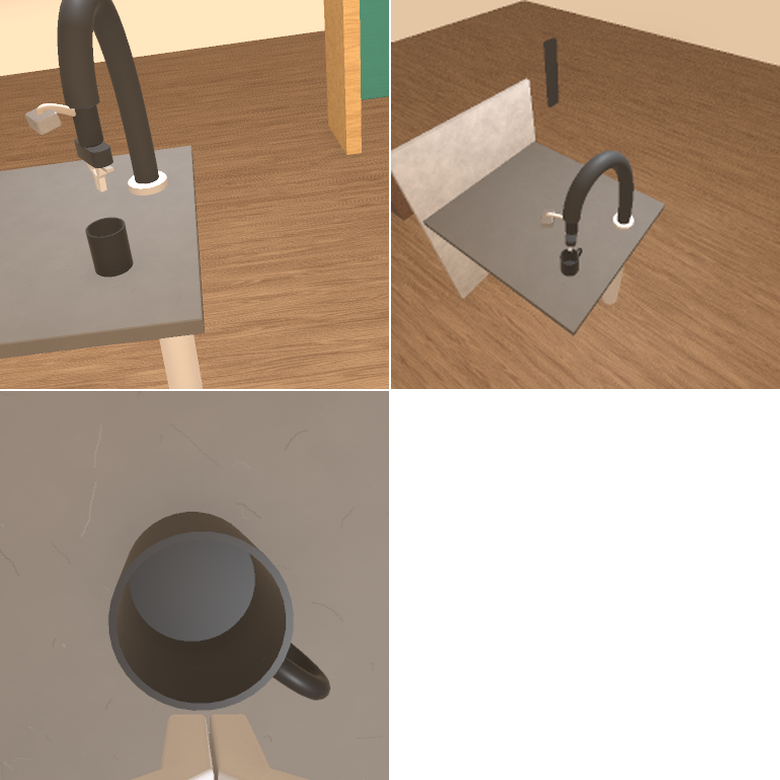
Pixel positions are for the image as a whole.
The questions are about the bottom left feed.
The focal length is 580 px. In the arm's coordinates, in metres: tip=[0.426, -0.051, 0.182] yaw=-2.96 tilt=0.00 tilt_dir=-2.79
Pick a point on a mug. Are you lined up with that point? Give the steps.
Mug: at (205, 617)
Going straight down, the gripper lands at: (186, 597)
Error right in the image ≈ 0.010 m
Error up in the image ≈ -0.011 m
Image right, in the arm's axes = (cos(yaw), sin(yaw)) = (cos(-2.96), sin(-2.96)) = (-0.984, -0.181)
Image up, in the arm's axes = (-sin(yaw), cos(yaw)) = (0.181, -0.984)
Move = error right × image right + error up × image up = 0.010 × (-0.984, -0.181) + (-0.011) × (0.181, -0.984) = (-0.012, 0.009) m
Goal = tip + move = (0.426, -0.051) + (-0.012, 0.009) = (0.414, -0.042) m
Length of the move = √((-0.012)² + 0.009²) = 0.015 m
Lined up (within 0.02 m)? 0.015 < 0.02, so yes
